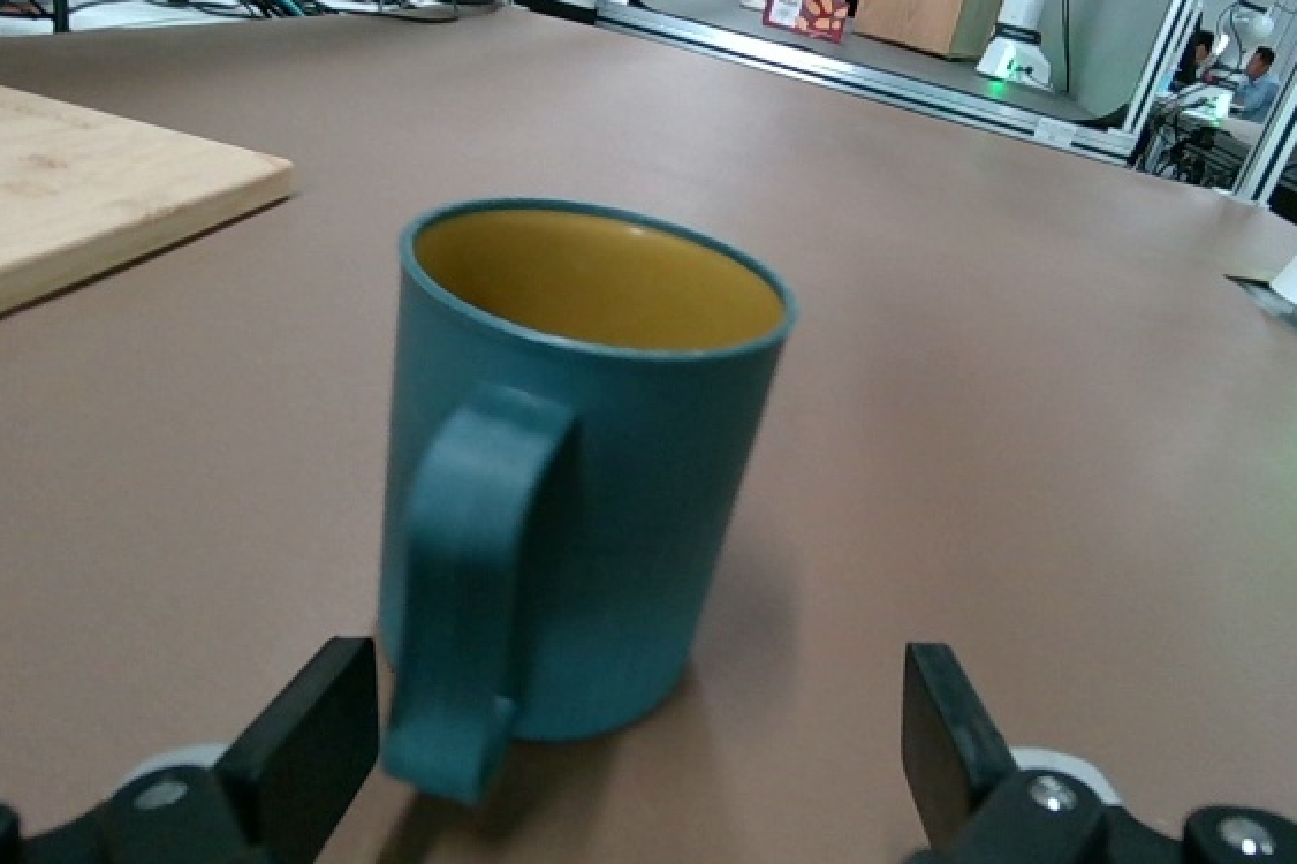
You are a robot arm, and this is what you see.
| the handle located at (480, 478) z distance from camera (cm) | 13.8 |
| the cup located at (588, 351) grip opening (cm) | 7.0 |
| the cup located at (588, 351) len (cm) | 11.6 |
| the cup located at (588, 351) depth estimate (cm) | 15.0 |
